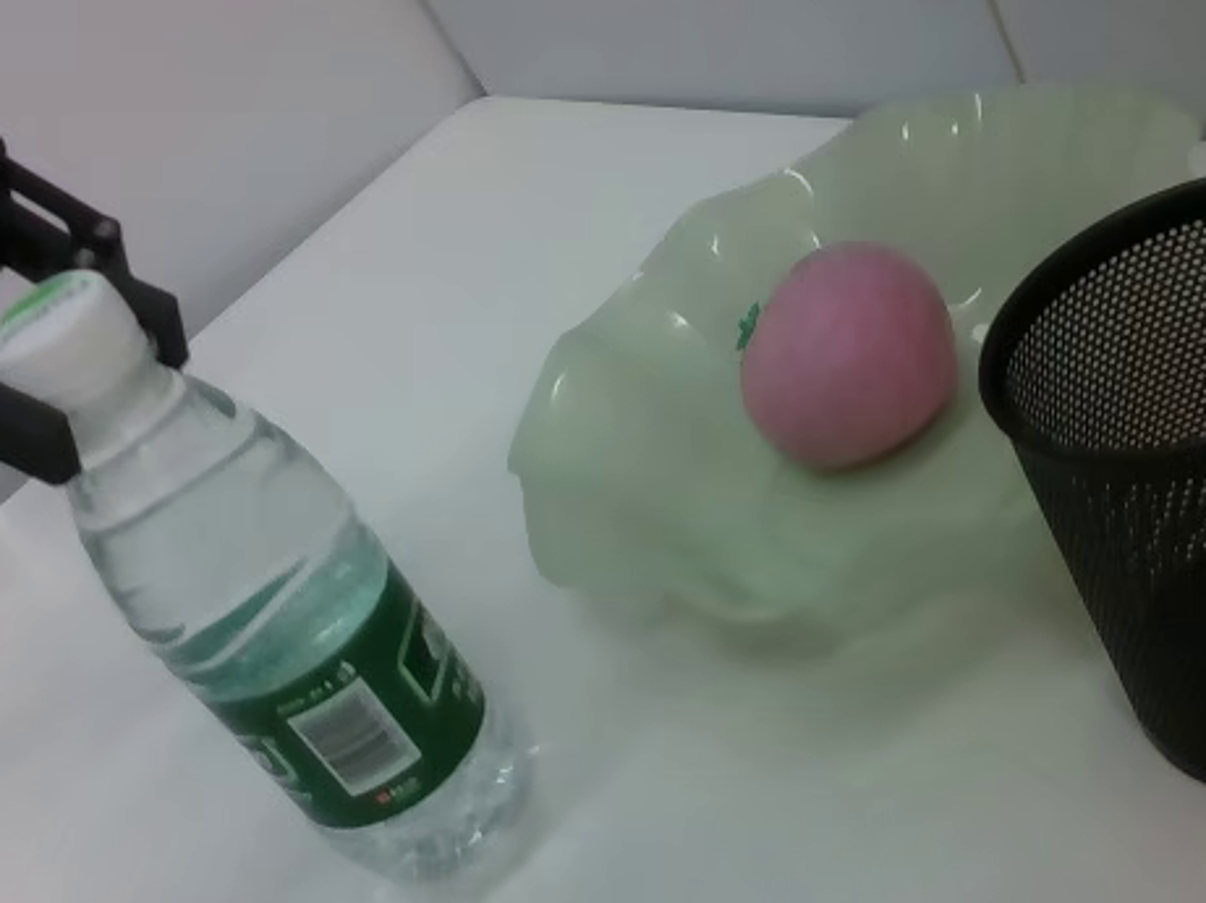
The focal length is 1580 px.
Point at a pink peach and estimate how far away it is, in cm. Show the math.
Pixel: (851, 357)
Edges: (769, 439), (930, 278)
Size in the image = sqrt((930 - 769)^2 + (439 - 278)^2) = 228 px
Actual size: about 6.6 cm
Distance from the camera = focal length * actual size / size in the image = 1580 * 6.6 / 228 = 45.7 cm
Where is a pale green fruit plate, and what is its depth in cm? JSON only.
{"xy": [665, 524], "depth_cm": 48.7}
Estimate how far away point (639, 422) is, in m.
0.51
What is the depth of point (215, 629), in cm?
38.6
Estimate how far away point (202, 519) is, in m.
0.38
